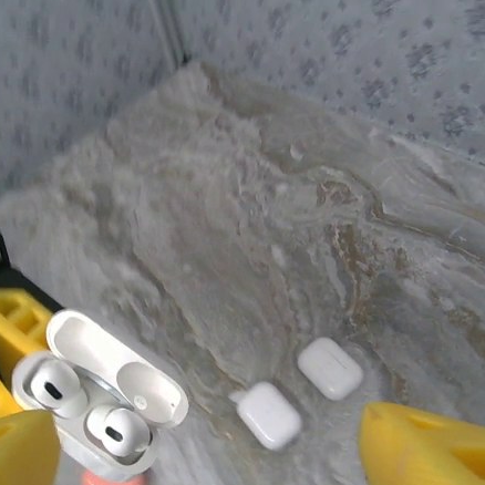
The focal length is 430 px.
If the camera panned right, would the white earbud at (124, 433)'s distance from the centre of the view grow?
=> yes
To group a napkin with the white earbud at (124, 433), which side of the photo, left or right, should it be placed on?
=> left
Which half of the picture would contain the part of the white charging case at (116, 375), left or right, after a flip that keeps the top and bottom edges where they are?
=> right
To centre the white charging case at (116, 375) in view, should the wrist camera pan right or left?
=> left
